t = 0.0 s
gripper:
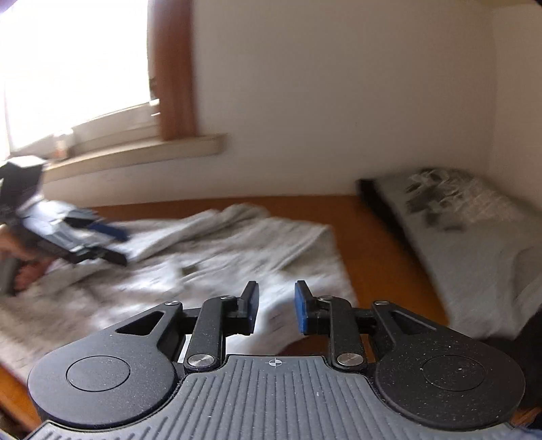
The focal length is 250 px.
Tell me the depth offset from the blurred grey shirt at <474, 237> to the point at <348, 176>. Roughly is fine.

By about 208 millimetres.

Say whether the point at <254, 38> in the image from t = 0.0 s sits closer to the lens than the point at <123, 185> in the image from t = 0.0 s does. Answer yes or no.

yes

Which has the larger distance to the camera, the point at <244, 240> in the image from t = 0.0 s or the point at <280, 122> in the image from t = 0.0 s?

That's the point at <280, 122> in the image from t = 0.0 s.

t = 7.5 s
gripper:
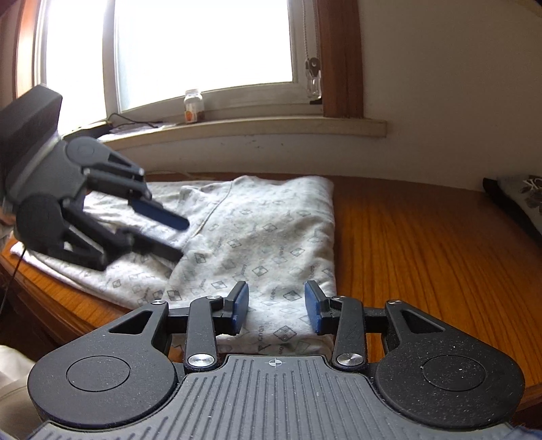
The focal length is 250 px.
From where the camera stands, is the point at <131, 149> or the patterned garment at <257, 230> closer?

It looks like the patterned garment at <257, 230> is nearer.

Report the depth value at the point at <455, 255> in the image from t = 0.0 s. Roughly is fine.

Looks like 205 millimetres.

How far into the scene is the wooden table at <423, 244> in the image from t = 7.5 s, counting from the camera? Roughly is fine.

Maybe 260 millimetres.

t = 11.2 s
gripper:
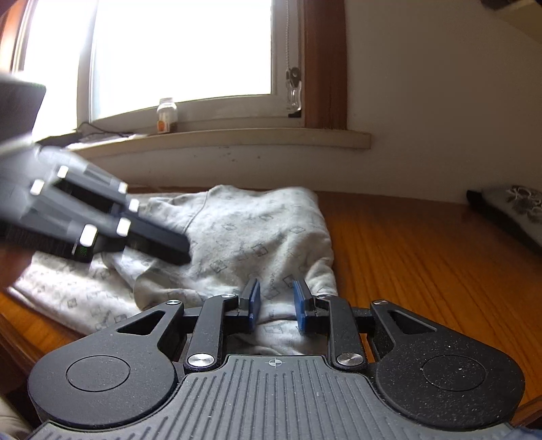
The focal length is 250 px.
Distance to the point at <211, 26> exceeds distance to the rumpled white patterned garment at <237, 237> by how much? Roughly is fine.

264 millimetres behind.

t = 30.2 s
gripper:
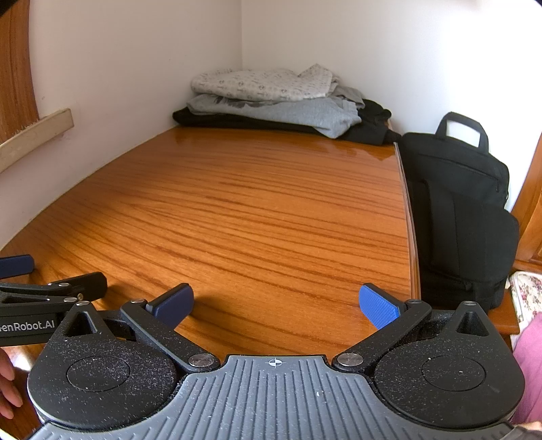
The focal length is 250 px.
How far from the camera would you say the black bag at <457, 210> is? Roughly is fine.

Its depth is about 464 millimetres.

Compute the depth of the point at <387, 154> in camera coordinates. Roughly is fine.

About 333 millimetres from the camera.

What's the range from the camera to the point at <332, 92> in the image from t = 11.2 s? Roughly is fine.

It's about 381 millimetres away.

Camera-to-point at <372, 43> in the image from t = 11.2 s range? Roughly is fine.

The camera is 338 millimetres from the point at <372, 43> in the image from t = 11.2 s.

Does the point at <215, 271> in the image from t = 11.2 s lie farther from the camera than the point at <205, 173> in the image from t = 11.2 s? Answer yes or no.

no

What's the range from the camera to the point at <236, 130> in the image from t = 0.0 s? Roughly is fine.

It's roughly 388 millimetres from the lens.

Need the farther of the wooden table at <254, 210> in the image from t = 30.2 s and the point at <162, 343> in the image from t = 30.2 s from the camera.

That would be the wooden table at <254, 210> in the image from t = 30.2 s.

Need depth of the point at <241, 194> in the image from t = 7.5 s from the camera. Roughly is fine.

About 313 millimetres.

